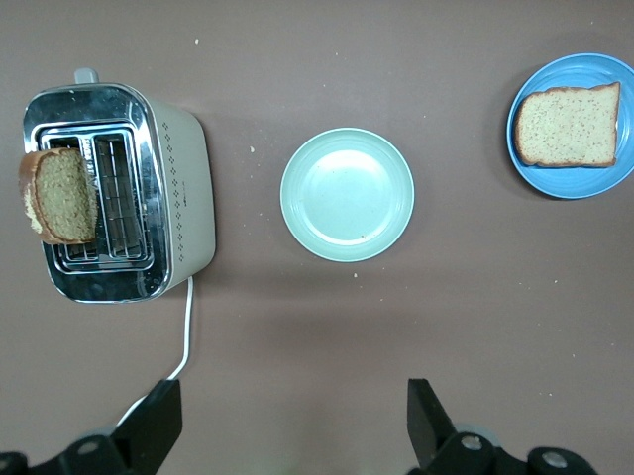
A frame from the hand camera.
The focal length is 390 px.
How far should the end effector advance along its axis to be level with the toaster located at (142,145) (meters)? 0.269
Find the left/right offset of the toaster relative to the tips of the gripper. Report lengths in meters. left 0.186
Before grasping, in my camera's picture, do I need to go up or down to point straight at the toaster? up
